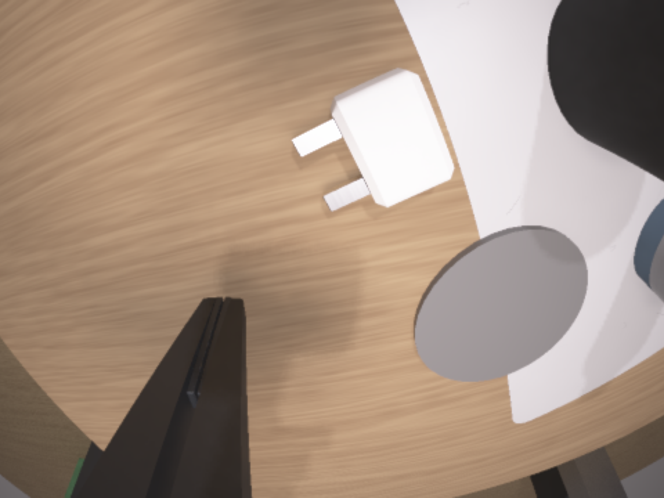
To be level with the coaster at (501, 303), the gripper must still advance 1.8 cm.
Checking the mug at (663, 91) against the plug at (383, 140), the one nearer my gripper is the plug.
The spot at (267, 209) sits 3.9 cm from the gripper's fingertips.
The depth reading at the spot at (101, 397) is 20.4 cm.
